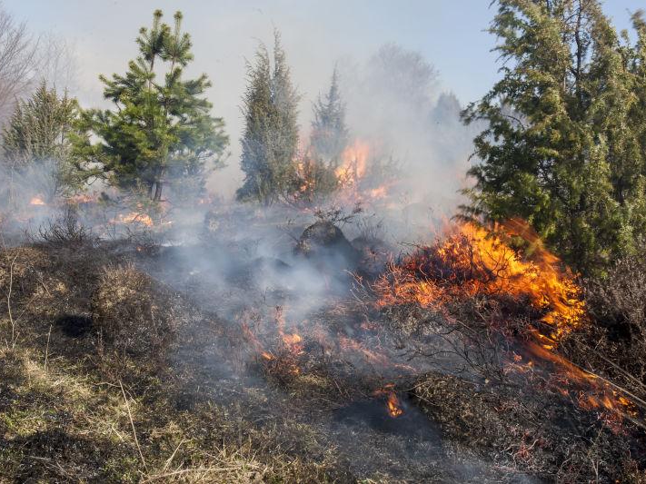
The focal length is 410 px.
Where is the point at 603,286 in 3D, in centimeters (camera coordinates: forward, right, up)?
(603, 417, -66)

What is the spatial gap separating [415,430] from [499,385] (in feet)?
5.06

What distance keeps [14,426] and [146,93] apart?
12.5 m

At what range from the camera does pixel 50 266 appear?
8.29 metres

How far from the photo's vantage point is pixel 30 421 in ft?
13.1

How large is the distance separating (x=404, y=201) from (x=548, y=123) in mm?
13457

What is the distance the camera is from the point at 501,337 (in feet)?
24.9

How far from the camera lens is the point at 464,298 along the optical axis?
321 inches

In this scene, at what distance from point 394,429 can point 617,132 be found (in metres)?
6.45

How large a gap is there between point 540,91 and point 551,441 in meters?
6.50

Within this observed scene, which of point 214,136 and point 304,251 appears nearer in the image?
point 304,251

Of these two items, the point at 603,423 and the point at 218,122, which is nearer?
the point at 603,423

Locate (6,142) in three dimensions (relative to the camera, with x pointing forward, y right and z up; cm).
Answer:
(1780, -1377, 435)

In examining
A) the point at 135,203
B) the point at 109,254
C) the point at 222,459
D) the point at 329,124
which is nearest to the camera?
the point at 222,459

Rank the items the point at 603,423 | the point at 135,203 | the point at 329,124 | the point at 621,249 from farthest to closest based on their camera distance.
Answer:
the point at 329,124
the point at 135,203
the point at 621,249
the point at 603,423

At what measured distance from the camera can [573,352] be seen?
5586 mm

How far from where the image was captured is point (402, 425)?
4.80 meters

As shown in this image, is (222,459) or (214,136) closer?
(222,459)

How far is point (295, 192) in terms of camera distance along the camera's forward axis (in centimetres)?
1782

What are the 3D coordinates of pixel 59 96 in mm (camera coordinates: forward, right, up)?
(17266, -11137, 6146)

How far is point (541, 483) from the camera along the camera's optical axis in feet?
13.3

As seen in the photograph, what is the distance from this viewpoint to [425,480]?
3.91 meters

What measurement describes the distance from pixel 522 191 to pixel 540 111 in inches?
59.1
